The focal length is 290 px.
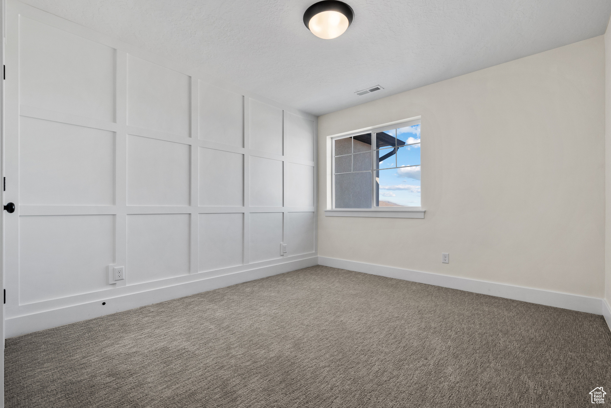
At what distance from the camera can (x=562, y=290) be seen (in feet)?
8.38

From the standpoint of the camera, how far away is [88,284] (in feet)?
7.64

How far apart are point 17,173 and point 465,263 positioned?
13.1ft

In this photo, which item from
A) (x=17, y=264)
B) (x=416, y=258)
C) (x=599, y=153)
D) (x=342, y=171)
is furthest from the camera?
(x=342, y=171)

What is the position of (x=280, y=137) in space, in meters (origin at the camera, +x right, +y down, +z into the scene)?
(-0.35, -0.92, 3.97)

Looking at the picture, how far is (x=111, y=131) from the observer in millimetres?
2455

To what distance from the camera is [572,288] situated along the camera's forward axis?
250cm

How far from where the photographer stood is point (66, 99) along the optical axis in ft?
7.35

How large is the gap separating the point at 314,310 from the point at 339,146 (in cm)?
270

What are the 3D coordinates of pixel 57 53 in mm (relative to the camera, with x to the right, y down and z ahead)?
(-1905, -1155, 2205)

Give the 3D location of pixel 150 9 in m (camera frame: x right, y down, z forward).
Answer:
(-1.16, -1.45, 2.15)

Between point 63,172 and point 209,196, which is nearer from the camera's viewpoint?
point 63,172

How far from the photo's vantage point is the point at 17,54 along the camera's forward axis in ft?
6.67

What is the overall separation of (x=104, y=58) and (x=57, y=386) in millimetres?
2409

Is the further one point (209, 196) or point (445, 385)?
point (209, 196)

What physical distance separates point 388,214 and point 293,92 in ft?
6.46

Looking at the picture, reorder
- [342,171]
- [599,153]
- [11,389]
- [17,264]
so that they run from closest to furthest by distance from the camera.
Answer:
[11,389], [17,264], [599,153], [342,171]

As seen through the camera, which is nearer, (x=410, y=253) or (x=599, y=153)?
(x=599, y=153)

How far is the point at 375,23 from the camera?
7.41ft

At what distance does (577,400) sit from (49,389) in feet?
8.25

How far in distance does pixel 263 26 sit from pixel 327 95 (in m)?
1.52

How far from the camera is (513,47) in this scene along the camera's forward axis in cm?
257

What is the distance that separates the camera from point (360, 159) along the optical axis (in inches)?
164
